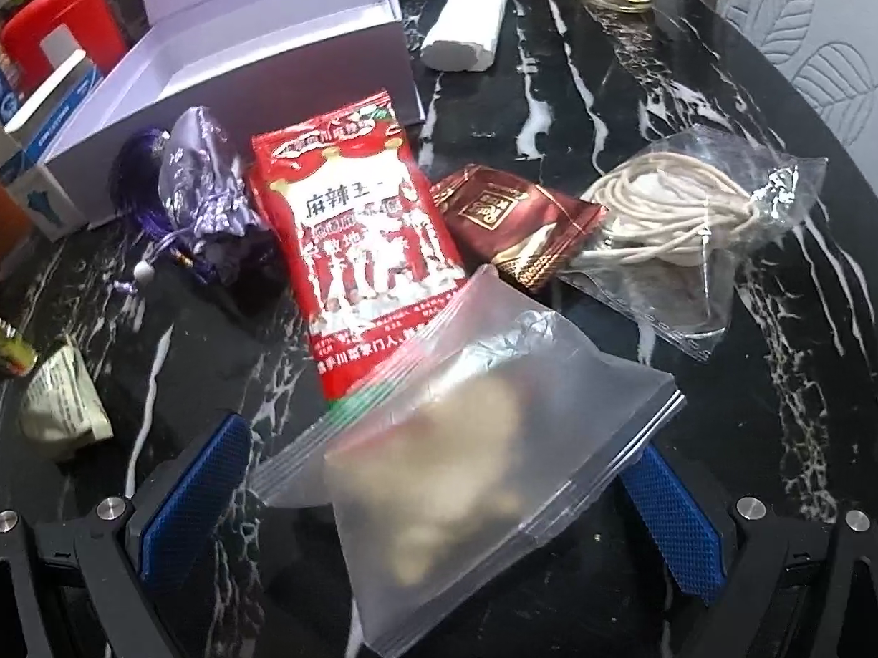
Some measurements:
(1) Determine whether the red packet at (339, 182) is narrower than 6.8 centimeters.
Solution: Yes
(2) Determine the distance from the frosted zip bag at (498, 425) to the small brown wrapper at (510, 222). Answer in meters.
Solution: ~0.071 meters
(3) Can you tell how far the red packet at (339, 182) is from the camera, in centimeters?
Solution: ~15.0 centimeters
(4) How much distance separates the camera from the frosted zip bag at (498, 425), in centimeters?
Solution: ~10.2 centimeters
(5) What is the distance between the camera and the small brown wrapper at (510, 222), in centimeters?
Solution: ~14.7 centimeters
